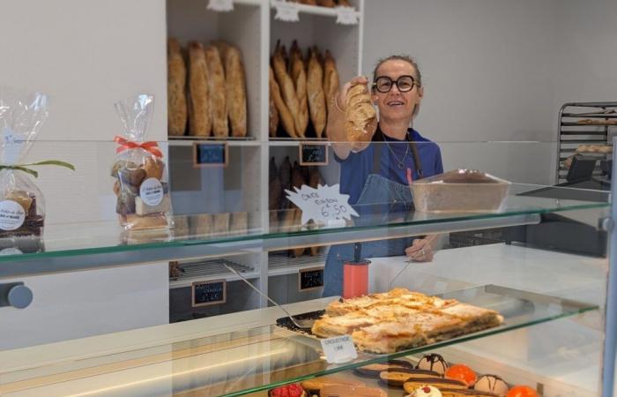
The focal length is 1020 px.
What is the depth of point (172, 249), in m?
1.77
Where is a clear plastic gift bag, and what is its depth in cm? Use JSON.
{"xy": [139, 170], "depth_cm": 187.1}
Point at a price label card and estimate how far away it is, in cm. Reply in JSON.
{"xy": [322, 204], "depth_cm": 207.0}
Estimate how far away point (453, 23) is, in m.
5.13
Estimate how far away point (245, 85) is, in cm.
381.0
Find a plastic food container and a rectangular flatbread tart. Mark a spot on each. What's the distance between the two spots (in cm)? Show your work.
Plastic food container: pixel (460, 192), depth: about 212.3 cm
Rectangular flatbread tart: pixel (401, 320), depth: about 213.6 cm
Difference across the image: about 29.4 cm
Depth difference = 213.6 - 212.3 = 1.3 cm
Total distance = sqrt(difference across the image^2 + depth difference^2) = sqrt(29.4^2 + 1.3^2) = 29.4 cm
